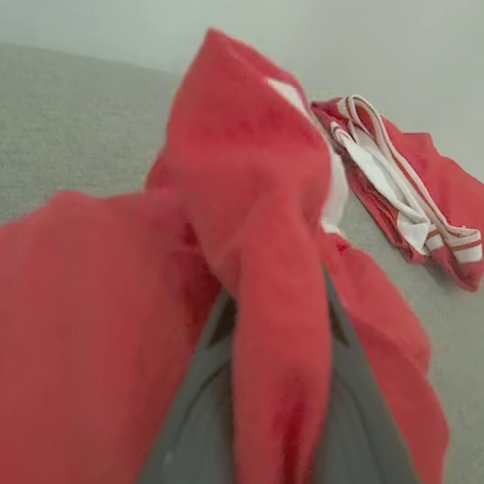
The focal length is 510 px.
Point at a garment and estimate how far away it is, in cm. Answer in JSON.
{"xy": [439, 214], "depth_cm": 35.5}
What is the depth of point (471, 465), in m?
0.258
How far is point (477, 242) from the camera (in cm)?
33.7
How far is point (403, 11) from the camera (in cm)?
63.7
